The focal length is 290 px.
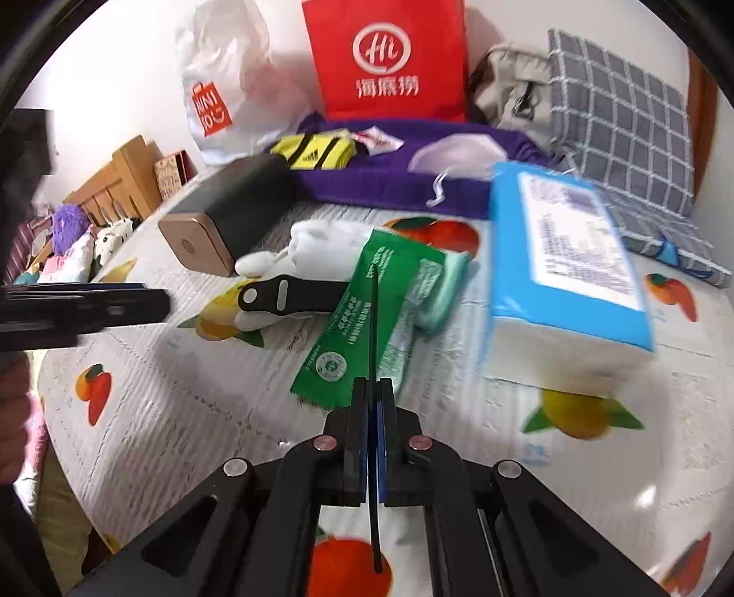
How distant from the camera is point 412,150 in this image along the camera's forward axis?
34.8cm

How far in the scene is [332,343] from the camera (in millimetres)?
157

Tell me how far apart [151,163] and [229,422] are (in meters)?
1.003

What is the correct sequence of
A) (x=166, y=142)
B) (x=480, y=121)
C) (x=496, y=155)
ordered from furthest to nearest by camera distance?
1. (x=166, y=142)
2. (x=480, y=121)
3. (x=496, y=155)

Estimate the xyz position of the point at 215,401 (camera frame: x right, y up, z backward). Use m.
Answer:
(-0.094, -0.063, -0.151)

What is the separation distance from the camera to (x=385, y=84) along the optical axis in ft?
1.112

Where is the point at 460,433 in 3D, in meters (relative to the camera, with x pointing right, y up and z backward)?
(0.046, -0.065, -0.123)

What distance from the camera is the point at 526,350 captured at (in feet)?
0.361

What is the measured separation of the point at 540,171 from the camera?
6.79 inches

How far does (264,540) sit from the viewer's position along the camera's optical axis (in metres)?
0.040

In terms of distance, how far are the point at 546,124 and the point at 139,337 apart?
21.05 inches

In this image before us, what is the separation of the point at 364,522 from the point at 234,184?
25.7 cm

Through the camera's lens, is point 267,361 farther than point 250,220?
No

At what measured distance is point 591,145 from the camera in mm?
234

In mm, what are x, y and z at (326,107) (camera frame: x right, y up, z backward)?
(-70, 323, -401)

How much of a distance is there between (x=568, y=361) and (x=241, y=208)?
0.252 m

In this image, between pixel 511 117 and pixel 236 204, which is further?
pixel 511 117

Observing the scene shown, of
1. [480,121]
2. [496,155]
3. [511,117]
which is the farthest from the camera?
[480,121]

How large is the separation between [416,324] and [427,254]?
0.169 feet

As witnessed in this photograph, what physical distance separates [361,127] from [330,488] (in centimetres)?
45.6

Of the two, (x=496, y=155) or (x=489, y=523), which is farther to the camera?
(x=496, y=155)

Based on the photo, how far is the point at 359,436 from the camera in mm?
79

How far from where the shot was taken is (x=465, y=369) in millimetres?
147
